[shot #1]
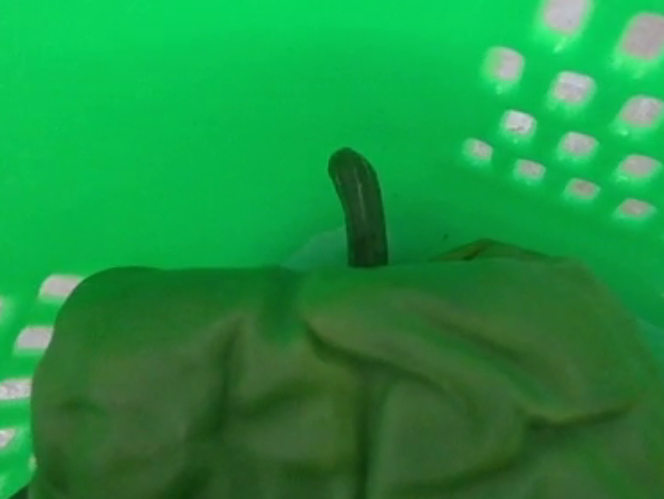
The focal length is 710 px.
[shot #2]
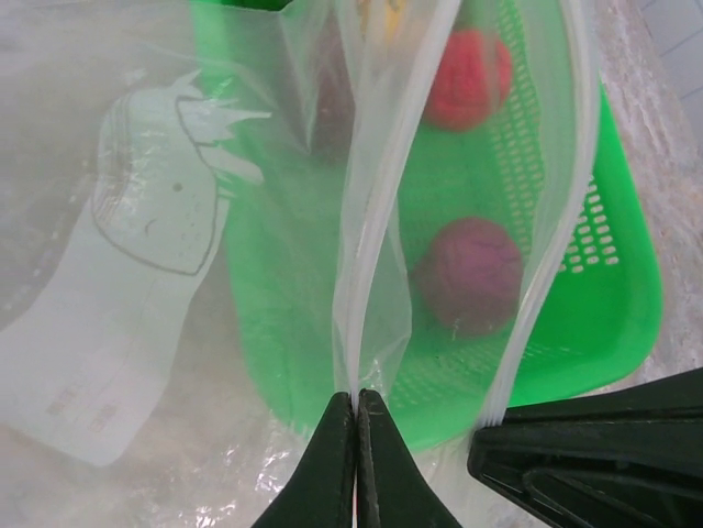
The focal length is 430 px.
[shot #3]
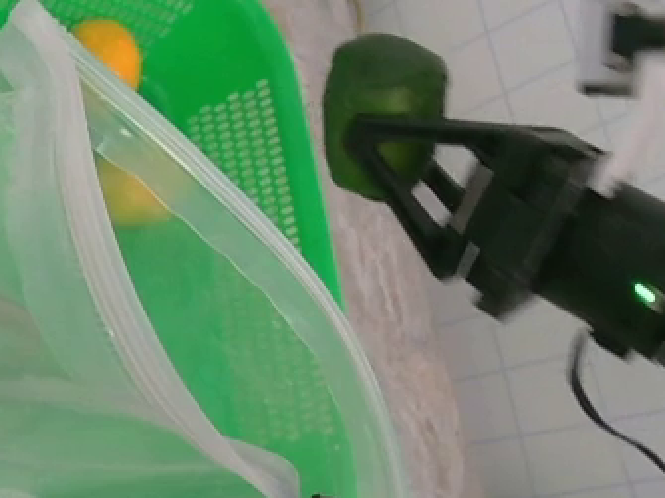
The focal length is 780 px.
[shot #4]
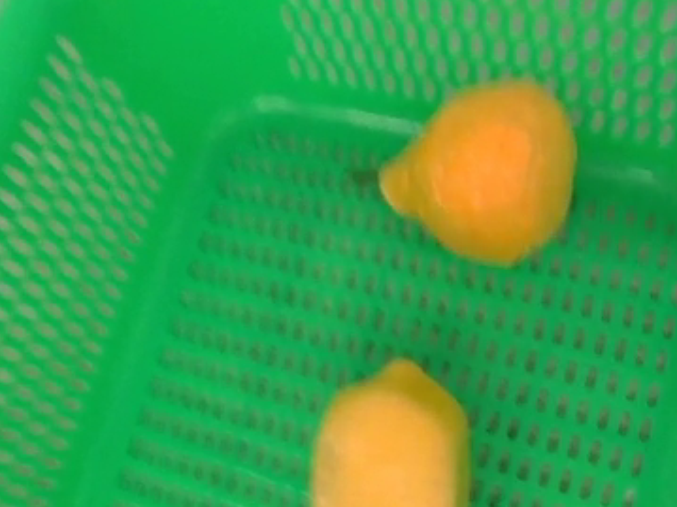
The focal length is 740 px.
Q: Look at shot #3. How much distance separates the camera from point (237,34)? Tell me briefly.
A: 54.0cm or so.
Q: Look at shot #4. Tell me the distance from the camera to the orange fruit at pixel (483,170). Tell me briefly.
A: 22.3cm, roughly.
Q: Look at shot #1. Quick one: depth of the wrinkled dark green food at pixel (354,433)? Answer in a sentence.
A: It's 6.7cm away.
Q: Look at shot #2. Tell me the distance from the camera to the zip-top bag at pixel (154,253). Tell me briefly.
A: About 25.9cm from the camera.
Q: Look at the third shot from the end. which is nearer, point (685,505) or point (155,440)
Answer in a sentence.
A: That's point (685,505).
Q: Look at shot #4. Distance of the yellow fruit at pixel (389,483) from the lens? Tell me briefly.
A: About 20.6cm.
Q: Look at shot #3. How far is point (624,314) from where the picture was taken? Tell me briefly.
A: 29.5cm from the camera.
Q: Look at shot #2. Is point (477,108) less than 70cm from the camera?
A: yes
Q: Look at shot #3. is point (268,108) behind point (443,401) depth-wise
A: no
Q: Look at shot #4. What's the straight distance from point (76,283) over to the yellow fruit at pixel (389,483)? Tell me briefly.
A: Around 12.3cm, point to point.
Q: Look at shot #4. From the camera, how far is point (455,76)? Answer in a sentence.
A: It's 25.8cm away.
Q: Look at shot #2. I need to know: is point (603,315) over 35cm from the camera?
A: no
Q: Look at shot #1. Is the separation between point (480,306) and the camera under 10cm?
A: yes
